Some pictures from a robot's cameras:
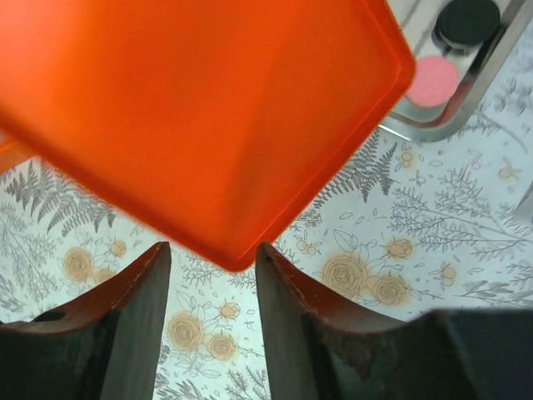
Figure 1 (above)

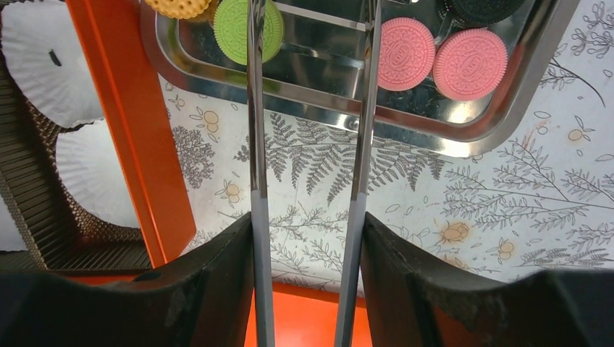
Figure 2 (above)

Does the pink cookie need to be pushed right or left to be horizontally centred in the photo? Left.
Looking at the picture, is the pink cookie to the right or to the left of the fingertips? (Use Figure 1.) Right.
